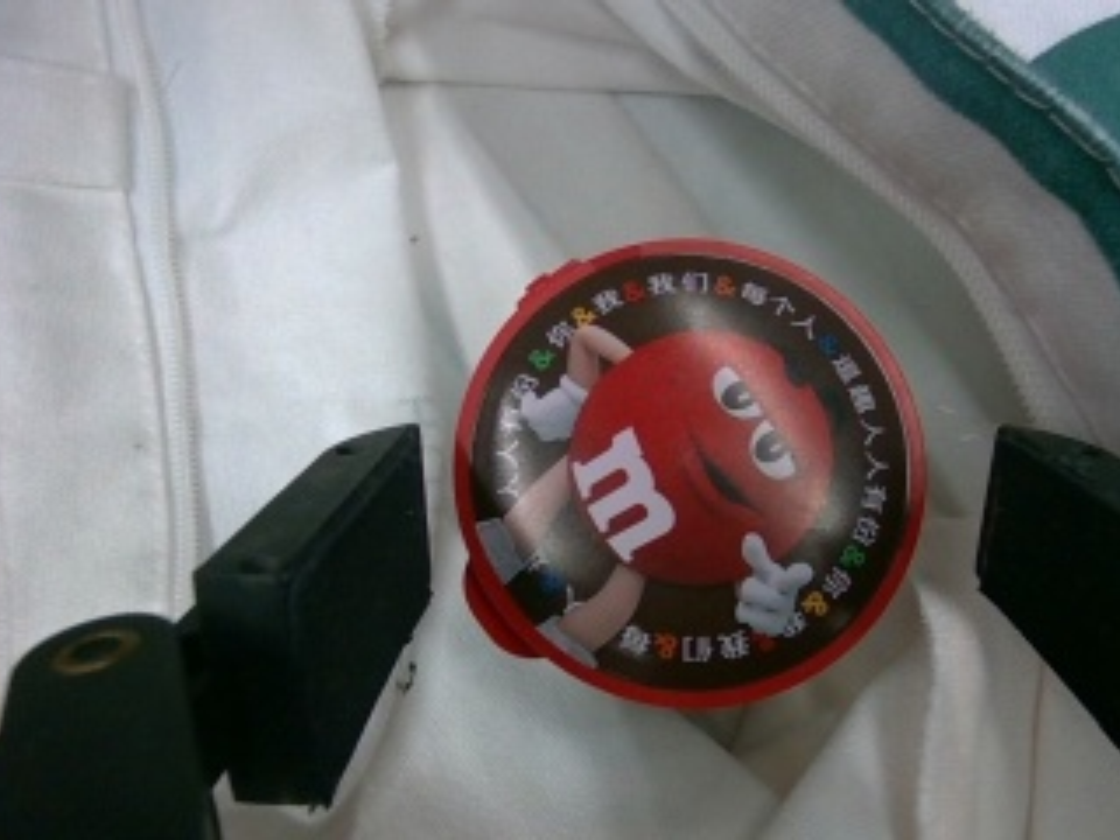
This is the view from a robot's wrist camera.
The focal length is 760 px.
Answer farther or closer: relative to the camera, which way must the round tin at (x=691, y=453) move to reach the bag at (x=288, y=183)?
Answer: farther
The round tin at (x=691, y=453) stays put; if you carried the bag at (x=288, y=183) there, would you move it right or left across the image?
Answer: right
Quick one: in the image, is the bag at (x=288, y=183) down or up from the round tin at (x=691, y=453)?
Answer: up
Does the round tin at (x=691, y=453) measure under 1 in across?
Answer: No
